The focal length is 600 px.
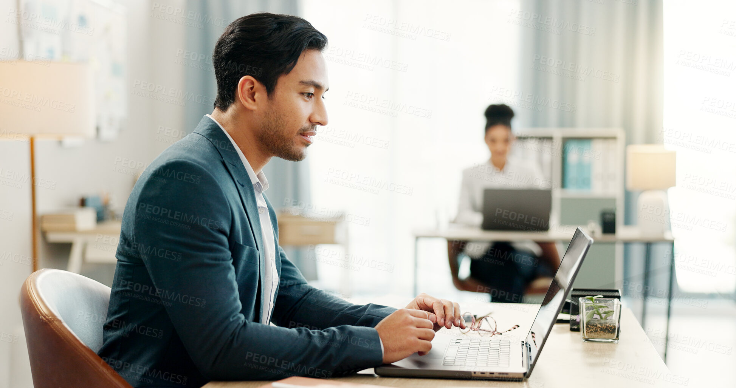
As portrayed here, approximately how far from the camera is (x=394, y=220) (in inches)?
197

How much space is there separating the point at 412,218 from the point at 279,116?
378 centimetres

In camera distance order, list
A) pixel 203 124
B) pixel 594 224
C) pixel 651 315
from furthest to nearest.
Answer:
pixel 651 315
pixel 594 224
pixel 203 124

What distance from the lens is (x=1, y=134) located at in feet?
7.77

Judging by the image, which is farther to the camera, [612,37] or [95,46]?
[612,37]

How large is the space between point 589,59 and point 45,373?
4.46 m

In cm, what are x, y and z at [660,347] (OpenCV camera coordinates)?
(168, 88, 346)

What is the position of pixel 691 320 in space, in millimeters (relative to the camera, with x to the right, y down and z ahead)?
(2249, 884, 4203)

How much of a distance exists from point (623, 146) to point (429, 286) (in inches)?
73.6

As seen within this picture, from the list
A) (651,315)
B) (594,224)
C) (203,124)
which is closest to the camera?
(203,124)

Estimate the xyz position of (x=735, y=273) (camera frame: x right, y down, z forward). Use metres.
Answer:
(2.70, 0.58, 4.44)

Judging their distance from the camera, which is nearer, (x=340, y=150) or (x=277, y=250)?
(x=277, y=250)

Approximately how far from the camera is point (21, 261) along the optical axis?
2.85 meters

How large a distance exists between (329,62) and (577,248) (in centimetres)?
411

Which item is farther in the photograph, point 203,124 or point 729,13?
point 729,13

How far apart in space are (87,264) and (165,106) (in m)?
1.89

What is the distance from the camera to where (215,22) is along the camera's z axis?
496 cm

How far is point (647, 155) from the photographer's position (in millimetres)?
3541

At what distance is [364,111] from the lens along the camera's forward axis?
4980 millimetres

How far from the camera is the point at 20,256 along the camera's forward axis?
9.36 feet

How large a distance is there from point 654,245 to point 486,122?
178 cm

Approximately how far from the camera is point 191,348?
102 centimetres

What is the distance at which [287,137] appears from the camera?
1.30 m
